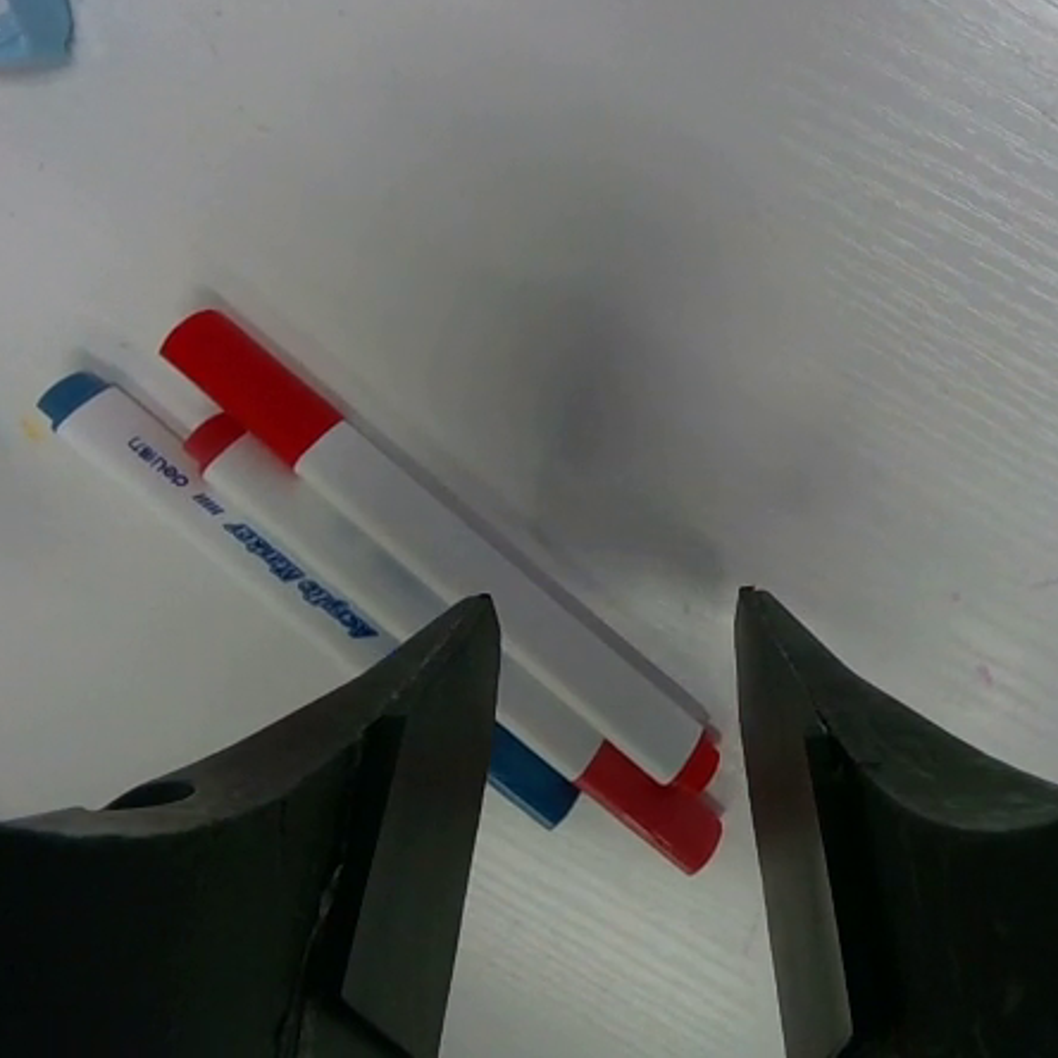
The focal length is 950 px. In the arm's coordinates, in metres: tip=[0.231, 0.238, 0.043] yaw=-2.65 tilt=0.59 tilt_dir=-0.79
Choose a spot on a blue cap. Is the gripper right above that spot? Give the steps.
Blue cap: at (79, 384)
Where the gripper would land: (638, 569)
Gap right in the image ≈ -0.101 m
Gap up in the image ≈ 0.032 m
Image right, in the arm's axes = (cos(yaw), sin(yaw)) = (cos(-2.65), sin(-2.65)) = (-0.882, -0.472)
Image up, in the arm's axes = (-sin(yaw), cos(yaw)) = (0.472, -0.882)
Move = gap right · image right + gap up · image up = -0.101 · (-0.882, -0.472) + 0.032 · (0.472, -0.882) = (0.104, 0.019) m
Goal = tip + move = (0.231, 0.238) + (0.104, 0.019) = (0.335, 0.257) m
Length of the move = √(0.104² + 0.019²) = 0.106 m
Lined up (within 0.02 m)? 0.106 ≥ 0.02, so no
